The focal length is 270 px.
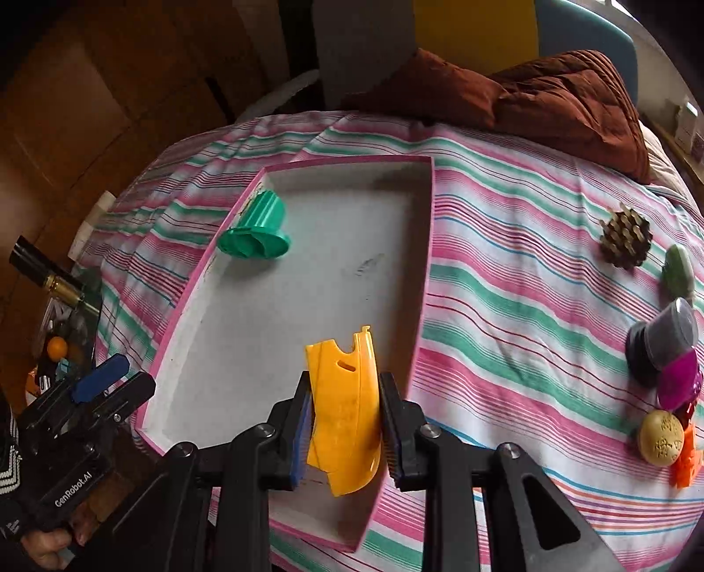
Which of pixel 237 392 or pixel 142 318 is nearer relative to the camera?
pixel 237 392

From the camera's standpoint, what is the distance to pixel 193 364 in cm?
20.1

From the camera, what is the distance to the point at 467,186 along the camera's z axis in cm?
22.2

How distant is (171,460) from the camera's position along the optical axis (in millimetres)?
58

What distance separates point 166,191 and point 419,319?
52.9 cm

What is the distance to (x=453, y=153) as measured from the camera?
9.71 inches

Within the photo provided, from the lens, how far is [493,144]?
0.855 ft

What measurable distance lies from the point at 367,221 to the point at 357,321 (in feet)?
0.315

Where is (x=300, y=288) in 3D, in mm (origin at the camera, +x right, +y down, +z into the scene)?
(-36, -14, 211)

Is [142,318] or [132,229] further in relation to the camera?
[132,229]

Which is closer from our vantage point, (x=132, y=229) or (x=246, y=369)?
(x=246, y=369)

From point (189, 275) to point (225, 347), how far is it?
12.1 cm

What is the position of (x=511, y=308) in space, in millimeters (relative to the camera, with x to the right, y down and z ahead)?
(119, 1, 168)

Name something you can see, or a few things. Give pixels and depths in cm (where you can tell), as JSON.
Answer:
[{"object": "orange block", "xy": [687, 458]}, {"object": "green plastic spool", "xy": [258, 233], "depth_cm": 20.8}, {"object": "grey jar", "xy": [665, 339]}]

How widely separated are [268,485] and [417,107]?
0.422 metres

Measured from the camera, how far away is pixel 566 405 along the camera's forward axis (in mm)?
128

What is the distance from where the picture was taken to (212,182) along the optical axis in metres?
0.363

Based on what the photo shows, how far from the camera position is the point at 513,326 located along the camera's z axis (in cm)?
16.2
